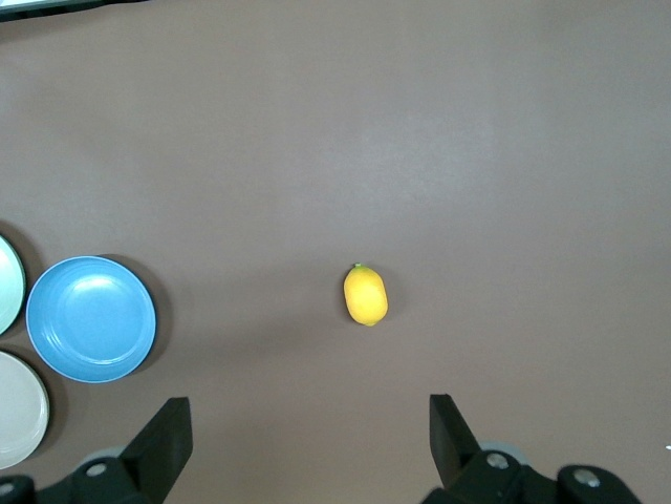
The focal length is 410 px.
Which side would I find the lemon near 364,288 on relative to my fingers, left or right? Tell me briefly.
Hmm, right.
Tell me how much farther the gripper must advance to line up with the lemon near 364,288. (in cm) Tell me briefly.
Roughly 40.9 centimeters.
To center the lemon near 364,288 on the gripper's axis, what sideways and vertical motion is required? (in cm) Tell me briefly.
It's 5.2 centimeters to the right and 3.7 centimeters down.
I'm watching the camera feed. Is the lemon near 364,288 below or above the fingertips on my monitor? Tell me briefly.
The lemon near 364,288 appears above the fingertips in the image.
